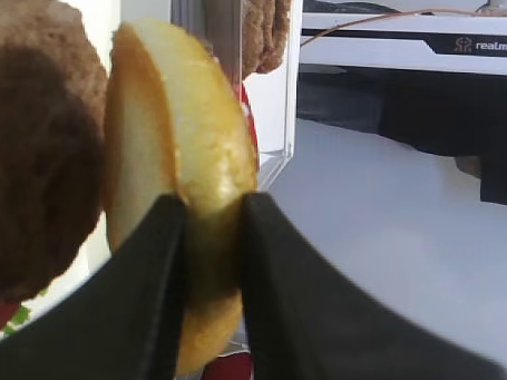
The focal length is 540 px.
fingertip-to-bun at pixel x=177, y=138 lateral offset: left: 0.7cm
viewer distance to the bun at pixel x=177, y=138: 11.2cm
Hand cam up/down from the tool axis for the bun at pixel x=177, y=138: up
